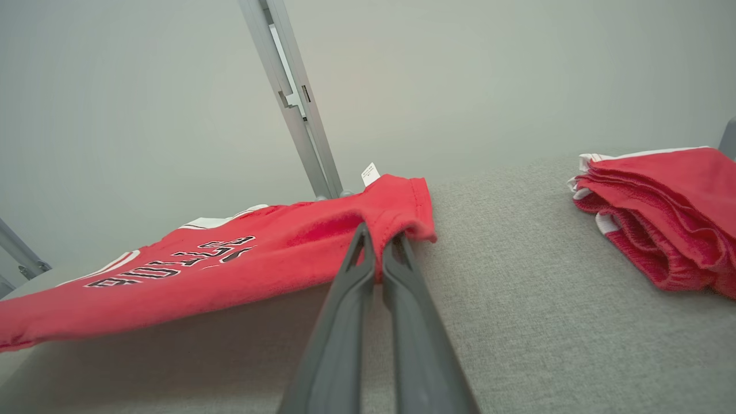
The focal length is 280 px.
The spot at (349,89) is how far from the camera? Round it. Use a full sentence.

Along the camera's viewing axis, the spot at (349,89) is 60 centimeters out.

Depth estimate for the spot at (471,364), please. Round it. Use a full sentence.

From where the picture was taken, the spot at (471,364) is about 17 centimeters away.

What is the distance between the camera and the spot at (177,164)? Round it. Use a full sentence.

From the viewpoint of this photo, the spot at (177,164) is 69 centimeters away.

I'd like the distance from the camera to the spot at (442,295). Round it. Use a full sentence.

Along the camera's viewing axis, the spot at (442,295) is 22 centimeters out.

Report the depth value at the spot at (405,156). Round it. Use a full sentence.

The camera is separated from the spot at (405,156) by 67 centimeters.

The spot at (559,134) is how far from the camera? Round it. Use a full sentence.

Along the camera's viewing axis, the spot at (559,134) is 63 centimeters out.

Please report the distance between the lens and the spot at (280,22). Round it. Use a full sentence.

The depth of the spot at (280,22) is 54 centimeters.

